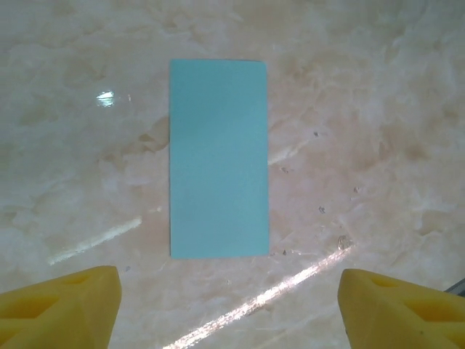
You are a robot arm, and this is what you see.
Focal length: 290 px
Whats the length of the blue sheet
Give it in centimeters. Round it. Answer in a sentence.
I'd guess 19 cm.
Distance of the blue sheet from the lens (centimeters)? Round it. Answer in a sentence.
I'd say 28 cm.
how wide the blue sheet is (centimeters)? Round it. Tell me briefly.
10 cm
